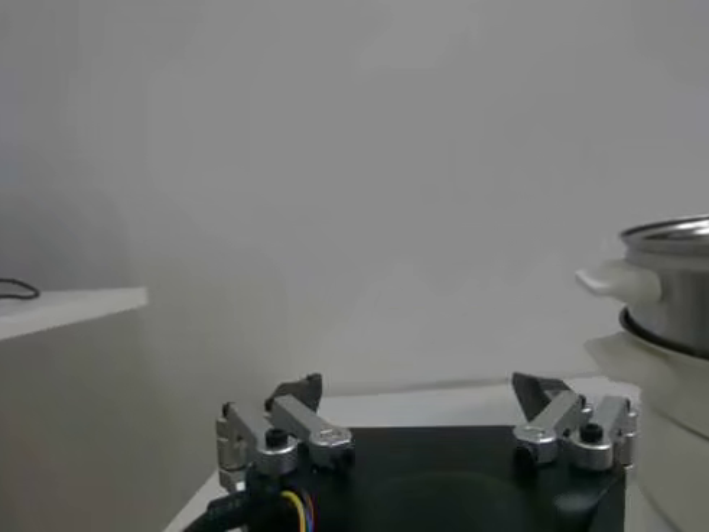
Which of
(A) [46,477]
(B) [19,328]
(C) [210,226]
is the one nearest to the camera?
(B) [19,328]

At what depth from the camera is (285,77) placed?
27.14 inches

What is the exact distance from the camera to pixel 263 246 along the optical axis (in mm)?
728

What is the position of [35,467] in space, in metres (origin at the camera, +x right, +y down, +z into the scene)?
(-0.552, 0.350, 0.858)

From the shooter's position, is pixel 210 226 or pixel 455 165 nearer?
pixel 455 165

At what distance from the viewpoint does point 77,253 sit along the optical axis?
0.789m

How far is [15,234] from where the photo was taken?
2.643 ft

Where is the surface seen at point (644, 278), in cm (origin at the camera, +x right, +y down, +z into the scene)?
(19.8, 0.8, 31.0)

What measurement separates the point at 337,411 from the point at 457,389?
174 mm

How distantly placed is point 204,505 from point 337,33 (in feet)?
1.969

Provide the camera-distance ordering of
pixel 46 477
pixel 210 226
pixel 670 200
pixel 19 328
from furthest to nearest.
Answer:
pixel 46 477 → pixel 210 226 → pixel 670 200 → pixel 19 328

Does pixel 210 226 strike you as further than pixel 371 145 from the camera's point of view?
Yes

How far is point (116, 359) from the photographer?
2.627 feet

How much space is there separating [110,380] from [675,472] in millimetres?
798

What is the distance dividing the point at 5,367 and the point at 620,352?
942 mm

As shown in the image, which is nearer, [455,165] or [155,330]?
[455,165]

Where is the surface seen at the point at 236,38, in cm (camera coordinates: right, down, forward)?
(-16.7, -32.4, 69.6)

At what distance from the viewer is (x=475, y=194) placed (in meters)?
0.658

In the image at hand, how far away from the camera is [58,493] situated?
857 mm

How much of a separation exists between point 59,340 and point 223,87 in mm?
494

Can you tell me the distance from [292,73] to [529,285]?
0.451 meters

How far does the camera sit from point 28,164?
0.786 meters

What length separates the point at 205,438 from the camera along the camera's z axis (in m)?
0.789
